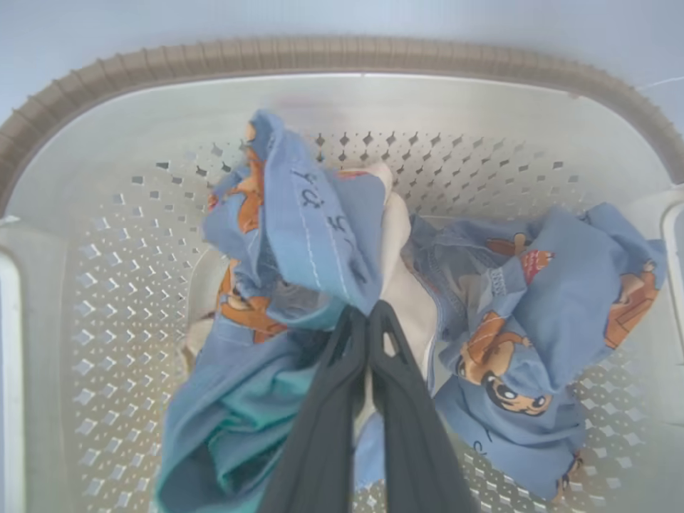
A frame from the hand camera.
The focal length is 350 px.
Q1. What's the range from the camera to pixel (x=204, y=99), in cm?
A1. About 14.1 cm

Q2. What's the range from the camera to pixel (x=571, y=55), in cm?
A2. About 14.5 cm

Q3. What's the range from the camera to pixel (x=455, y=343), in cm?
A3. About 17.3 cm

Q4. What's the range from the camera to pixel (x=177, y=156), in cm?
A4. About 16.4 cm

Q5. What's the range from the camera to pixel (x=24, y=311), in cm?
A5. About 13.1 cm

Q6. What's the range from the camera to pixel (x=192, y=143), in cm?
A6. About 16.0 cm

